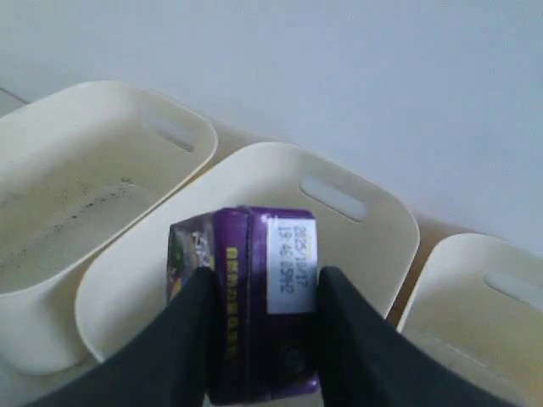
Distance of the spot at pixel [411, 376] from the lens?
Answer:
6.6 cm.
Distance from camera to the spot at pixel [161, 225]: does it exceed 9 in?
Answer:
Yes.
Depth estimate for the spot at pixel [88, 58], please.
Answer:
52.2 cm.
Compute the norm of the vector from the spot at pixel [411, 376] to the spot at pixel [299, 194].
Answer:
36.8 cm.
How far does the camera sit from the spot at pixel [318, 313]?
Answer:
9.9 cm.
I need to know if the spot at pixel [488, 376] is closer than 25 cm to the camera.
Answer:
No.
